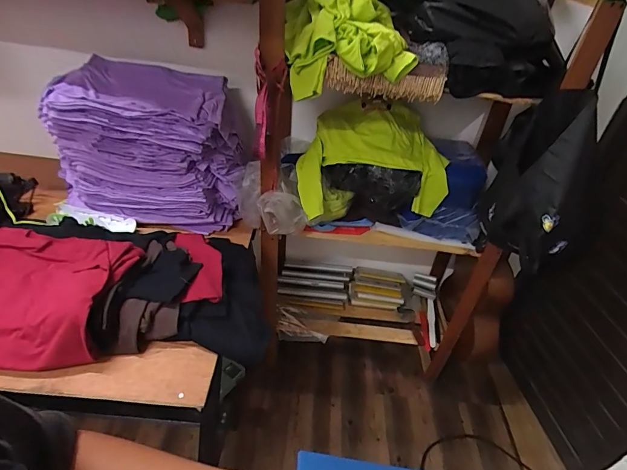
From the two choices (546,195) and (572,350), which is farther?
(572,350)

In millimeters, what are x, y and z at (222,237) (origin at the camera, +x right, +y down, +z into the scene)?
(-288, 7, 1191)

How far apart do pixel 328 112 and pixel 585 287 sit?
1.274m

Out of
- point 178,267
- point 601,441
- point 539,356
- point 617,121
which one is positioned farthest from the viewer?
point 539,356

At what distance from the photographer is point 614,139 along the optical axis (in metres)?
1.292

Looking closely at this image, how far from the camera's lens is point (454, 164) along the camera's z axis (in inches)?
44.54

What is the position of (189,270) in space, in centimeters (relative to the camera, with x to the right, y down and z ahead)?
(-30.6, 8.7, 92.6)

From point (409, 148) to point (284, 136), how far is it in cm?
45.1

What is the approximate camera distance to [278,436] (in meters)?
1.496

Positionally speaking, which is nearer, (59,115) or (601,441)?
(59,115)

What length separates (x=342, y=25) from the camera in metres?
0.900

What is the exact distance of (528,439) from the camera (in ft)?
5.217

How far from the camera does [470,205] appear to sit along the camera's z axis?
1.172 metres

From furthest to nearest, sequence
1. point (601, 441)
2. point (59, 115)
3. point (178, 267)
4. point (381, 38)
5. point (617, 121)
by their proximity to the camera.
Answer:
point (601, 441)
point (617, 121)
point (59, 115)
point (178, 267)
point (381, 38)

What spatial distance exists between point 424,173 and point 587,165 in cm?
70.3

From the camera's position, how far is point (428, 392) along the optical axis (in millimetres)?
1695

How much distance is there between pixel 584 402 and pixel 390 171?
1339 millimetres

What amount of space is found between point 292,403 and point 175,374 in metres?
0.920

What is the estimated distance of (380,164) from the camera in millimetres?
1075

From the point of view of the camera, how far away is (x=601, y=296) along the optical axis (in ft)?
4.885

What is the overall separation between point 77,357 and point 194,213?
1.666ft

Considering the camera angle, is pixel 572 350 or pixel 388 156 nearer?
pixel 388 156

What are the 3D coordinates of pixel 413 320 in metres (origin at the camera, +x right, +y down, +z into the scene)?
(0.452, 0.385, 1.685)
